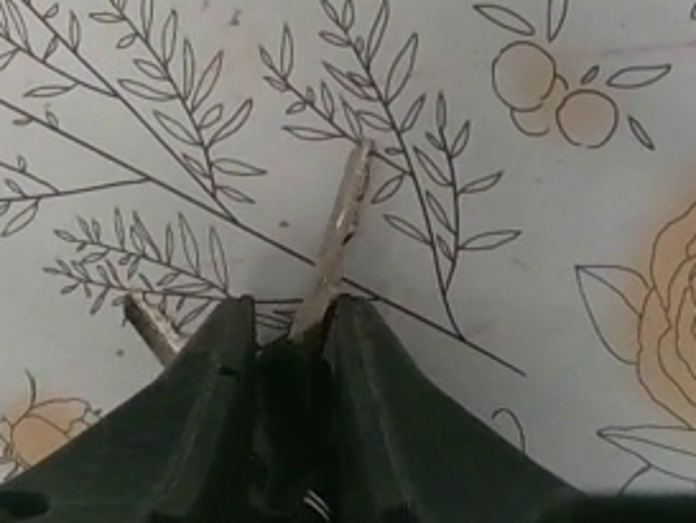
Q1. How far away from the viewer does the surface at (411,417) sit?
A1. It's roughly 9.9 centimetres from the lens.

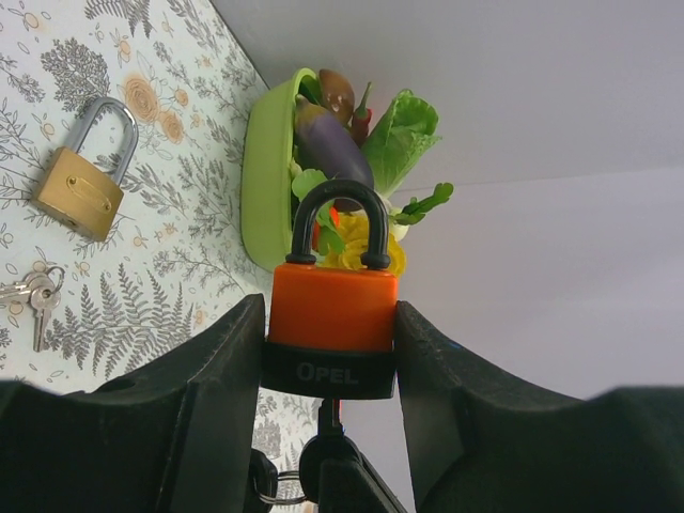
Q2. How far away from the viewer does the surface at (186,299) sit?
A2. It's roughly 41.4 centimetres from the lens.

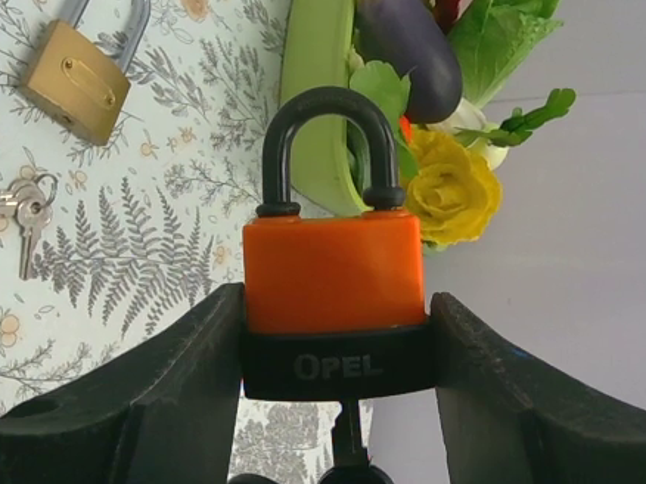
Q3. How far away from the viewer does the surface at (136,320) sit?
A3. It's roughly 38.1 centimetres from the lens.

